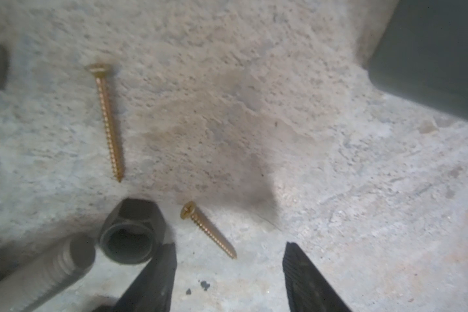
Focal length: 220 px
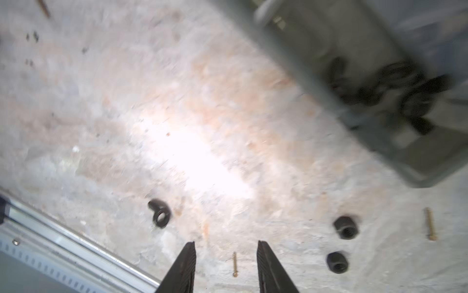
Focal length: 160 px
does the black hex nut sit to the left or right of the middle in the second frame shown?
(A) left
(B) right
(B)
